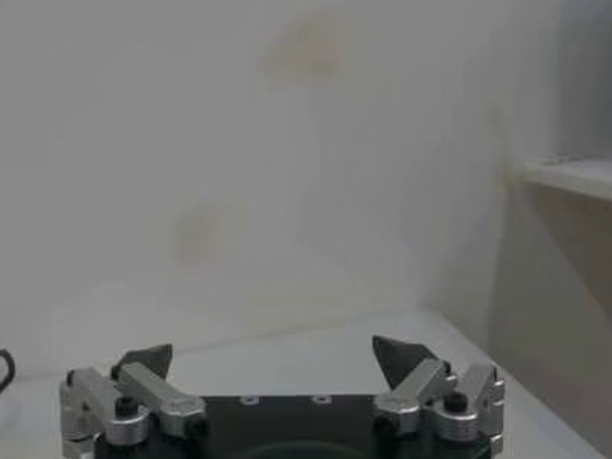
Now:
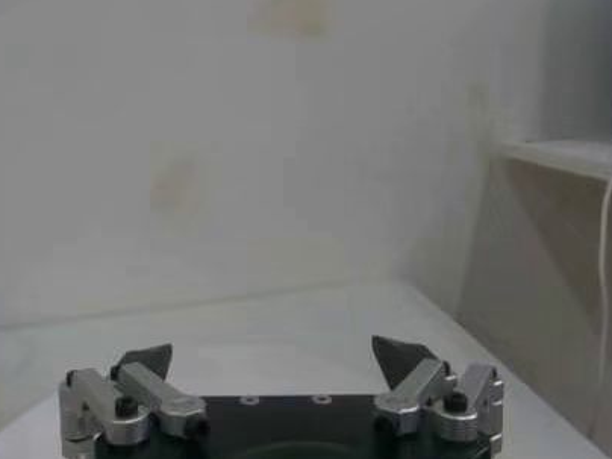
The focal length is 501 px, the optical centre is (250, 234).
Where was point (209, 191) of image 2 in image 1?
[230, 234]
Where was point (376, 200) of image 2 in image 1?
[397, 233]
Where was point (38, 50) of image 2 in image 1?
[57, 109]
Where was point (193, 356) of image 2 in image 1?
hidden
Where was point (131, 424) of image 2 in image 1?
on the gripper
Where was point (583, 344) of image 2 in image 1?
out of view
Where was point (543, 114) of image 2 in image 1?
[561, 136]
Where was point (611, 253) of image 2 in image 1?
out of view
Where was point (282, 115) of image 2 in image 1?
[298, 155]
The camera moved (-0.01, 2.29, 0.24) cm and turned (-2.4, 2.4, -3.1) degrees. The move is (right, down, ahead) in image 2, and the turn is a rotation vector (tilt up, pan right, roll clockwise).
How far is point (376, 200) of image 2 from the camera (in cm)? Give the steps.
Same point in image 1: (397, 233)
Lens distortion: small
With the camera's turn undone = (397, 233) rotated by (2.4, -2.4, 3.1) degrees = (375, 219)
Disparity in y = 219 - 200 = 19 px
Pixels from centre = 219 - 234 = -15 px
Depth = (focal length × move down - pixels from centre × move ahead) / disparity = (501 × 2.29 - (-15) × 0.24) / 19 = (1147.29 - (-3.6)) / 19 = 1150.89 / 19 = 60.6 cm
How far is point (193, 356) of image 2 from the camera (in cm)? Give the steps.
Same point in image 1: hidden, so can't triangulate
Depth by eye ≈ 43.9 cm
